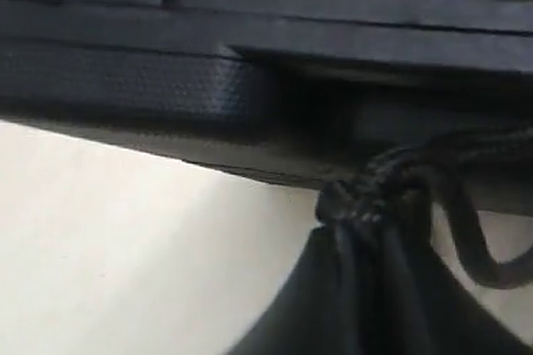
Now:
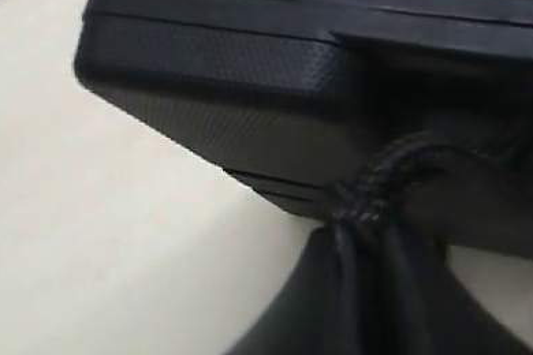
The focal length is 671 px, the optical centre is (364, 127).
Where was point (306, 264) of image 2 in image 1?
on the gripper
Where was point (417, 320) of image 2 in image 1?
on the gripper
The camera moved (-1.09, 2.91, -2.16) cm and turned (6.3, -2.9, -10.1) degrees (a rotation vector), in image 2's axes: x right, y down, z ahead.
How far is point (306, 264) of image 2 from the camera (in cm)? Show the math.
Same point in image 1: it moves with the camera, so can't triangulate
Estimated depth ≈ 10.2 cm
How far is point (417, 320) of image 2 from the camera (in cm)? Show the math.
Same point in image 1: it moves with the camera, so can't triangulate
Estimated depth ≈ 8.2 cm
